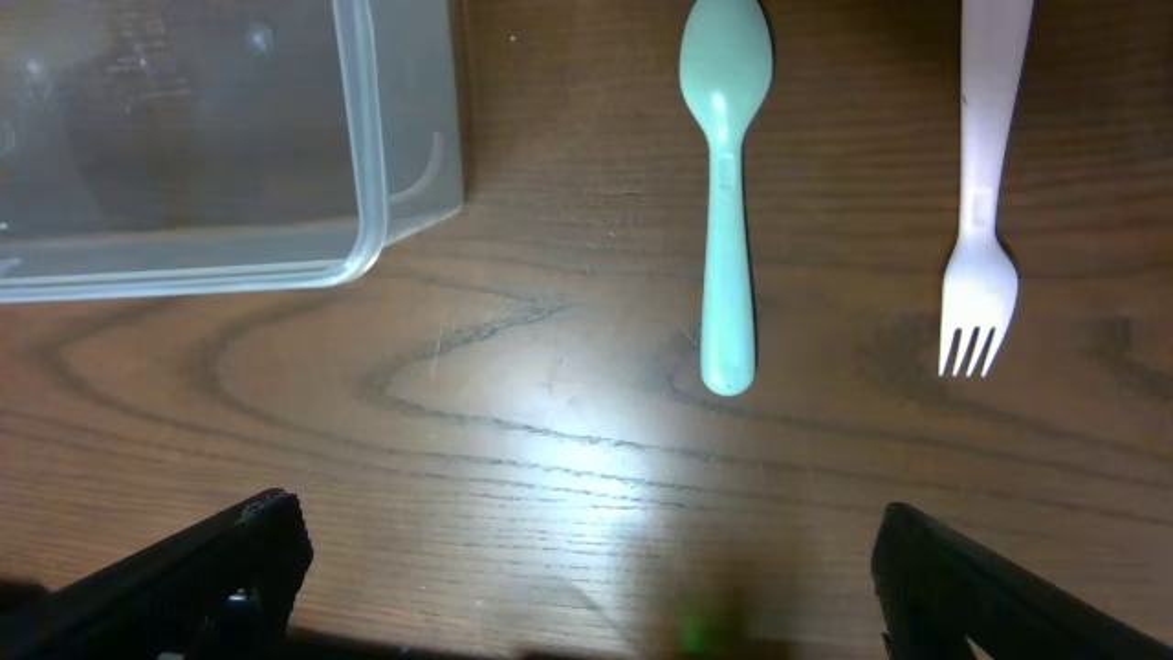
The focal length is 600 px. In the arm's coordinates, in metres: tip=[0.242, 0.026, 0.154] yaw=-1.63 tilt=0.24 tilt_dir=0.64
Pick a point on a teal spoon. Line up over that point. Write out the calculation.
Teal spoon: pixel (726, 54)
Going straight down, the gripper lands at: (644, 315)
Gap right in the picture: about 0.027 m
Gap up in the picture: about 0.101 m
Picture right, in the arm's axes = (cos(yaw), sin(yaw)) = (cos(-1.63), sin(-1.63)) = (-0.059, -0.998)
Picture up, in the arm's axes = (-sin(yaw), cos(yaw)) = (0.998, -0.059)
Move = gap right * picture right + gap up * picture up = 0.027 * (-0.059, -0.998) + 0.101 * (0.998, -0.059) = (0.099, -0.033) m
New position = tip + move = (0.242, 0.026) + (0.099, -0.033) = (0.341, -0.007) m
Distance to move = sqrt(0.099^2 + (-0.033)^2) = 0.104 m
Lined up before the move (within 0.02 m)? 0.104 >= 0.02, so no
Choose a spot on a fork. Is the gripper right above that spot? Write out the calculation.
Fork: pixel (979, 292)
Going straight down, the gripper lands at: (644, 315)
Gap right in the picture: about 0.126 m
Gap up in the picture: about 0.016 m
Picture right, in the arm's axes = (cos(yaw), sin(yaw)) = (cos(-1.63), sin(-1.63)) = (-0.059, -0.998)
Picture up, in the arm's axes = (-sin(yaw), cos(yaw)) = (0.998, -0.059)
Move = gap right * picture right + gap up * picture up = 0.126 * (-0.059, -0.998) + 0.016 * (0.998, -0.059) = (0.009, -0.127) m
New position = tip + move = (0.242, 0.026) + (0.009, -0.127) = (0.251, -0.101) m
Distance to move = sqrt(0.009^2 + (-0.127)^2) = 0.127 m
Lined up (within 0.02 m)? 0.127 >= 0.02, so no
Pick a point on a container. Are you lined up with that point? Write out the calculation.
Container: pixel (230, 129)
Going straight down, the gripper lands at: (644, 315)
Gap right in the picture: about -0.188 m
Gap up in the picture: about 0.078 m
Picture right, in the arm's axes = (cos(yaw), sin(yaw)) = (cos(-1.63), sin(-1.63)) = (-0.059, -0.998)
Picture up, in the arm's axes = (-sin(yaw), cos(yaw)) = (0.998, -0.059)
Move = gap right * picture right + gap up * picture up = -0.188 * (-0.059, -0.998) + 0.078 * (0.998, -0.059) = (0.089, 0.183) m
New position = tip + move = (0.242, 0.026) + (0.089, 0.183) = (0.331, 0.209) m
Distance to move = sqrt(0.089^2 + 0.183^2) = 0.203 m
Lined up (within 0.02 m)? 0.203 >= 0.02, so no
